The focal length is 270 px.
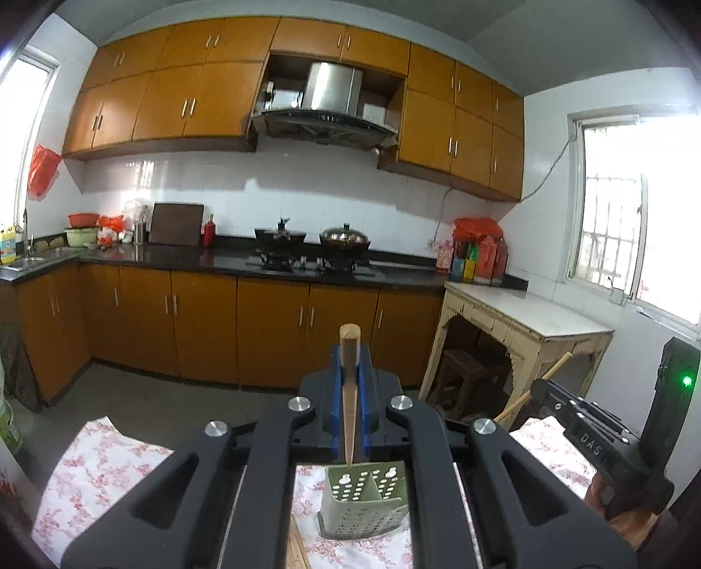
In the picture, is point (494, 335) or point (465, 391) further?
point (465, 391)

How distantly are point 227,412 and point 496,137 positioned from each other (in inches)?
101.53

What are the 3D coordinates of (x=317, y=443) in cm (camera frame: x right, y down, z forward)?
(-0.9, 4.3, 6.5)

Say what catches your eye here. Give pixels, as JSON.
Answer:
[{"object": "tapered light wooden chopstick", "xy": [349, 377]}]

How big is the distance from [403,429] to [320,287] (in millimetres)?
1343

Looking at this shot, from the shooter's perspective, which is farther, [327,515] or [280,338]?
[280,338]

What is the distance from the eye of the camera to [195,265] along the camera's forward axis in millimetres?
1249

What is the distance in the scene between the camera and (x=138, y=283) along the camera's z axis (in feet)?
3.800

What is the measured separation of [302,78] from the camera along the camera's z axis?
5.006 feet

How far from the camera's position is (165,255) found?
1.322 m

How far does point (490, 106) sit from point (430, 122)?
2.092 feet

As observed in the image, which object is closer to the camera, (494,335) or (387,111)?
(494,335)

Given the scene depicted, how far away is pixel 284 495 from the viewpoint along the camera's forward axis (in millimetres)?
44

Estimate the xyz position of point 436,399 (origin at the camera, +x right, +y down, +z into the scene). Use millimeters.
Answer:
(531, 696, 1478)

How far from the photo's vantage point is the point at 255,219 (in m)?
1.769

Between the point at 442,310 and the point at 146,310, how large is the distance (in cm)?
173.0

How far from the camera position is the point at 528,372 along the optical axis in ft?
2.715

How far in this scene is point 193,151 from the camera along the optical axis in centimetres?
154.0
